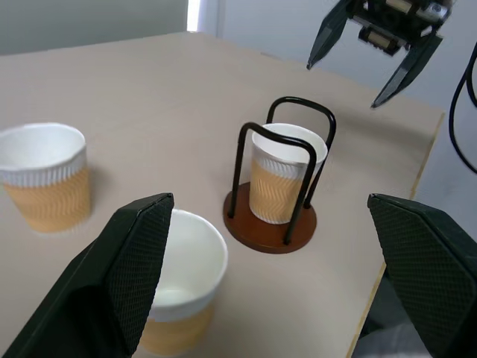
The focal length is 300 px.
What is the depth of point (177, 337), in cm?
17.7
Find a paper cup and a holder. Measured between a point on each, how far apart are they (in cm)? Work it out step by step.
Paper cup: pixel (43, 169), depth ≈ 21.6 cm
Holder: pixel (262, 236), depth ≈ 29.1 cm
Gap in the image plane ≈ 18.1 cm
Depth gap = 29.1 - 21.6 = 7.5 cm
Total distance = √(gap in the image plane² + depth gap²) = √(18.1² + 7.5²) = 19.6 cm
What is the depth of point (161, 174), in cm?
36.5
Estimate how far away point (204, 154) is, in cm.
40.7
